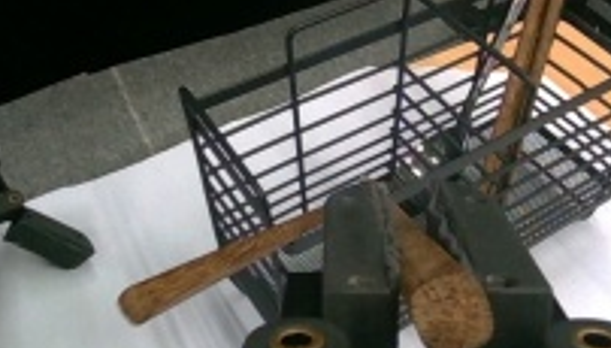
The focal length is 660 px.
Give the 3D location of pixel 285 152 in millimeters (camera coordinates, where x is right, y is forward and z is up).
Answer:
(-12, 419, 13)

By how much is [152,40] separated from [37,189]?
0.352 m

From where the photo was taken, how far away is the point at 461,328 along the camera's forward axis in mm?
73

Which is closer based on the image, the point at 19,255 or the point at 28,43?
the point at 19,255

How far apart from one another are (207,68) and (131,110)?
18.4 centimetres

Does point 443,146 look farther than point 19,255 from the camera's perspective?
No

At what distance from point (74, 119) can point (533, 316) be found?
1.376 metres

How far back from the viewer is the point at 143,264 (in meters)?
0.362

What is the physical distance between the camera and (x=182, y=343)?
32.9 cm

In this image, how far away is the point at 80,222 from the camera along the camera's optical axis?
1.261 ft

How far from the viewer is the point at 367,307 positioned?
0.261ft

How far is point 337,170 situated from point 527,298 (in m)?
0.330

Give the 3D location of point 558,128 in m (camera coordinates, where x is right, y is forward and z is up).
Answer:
(0.166, 0.424, 0.030)

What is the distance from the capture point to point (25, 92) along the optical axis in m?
1.258

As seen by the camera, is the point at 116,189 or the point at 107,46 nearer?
the point at 116,189

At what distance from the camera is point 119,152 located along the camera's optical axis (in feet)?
4.246

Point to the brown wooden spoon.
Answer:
(231, 261)

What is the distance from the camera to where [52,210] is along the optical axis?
1.281 feet
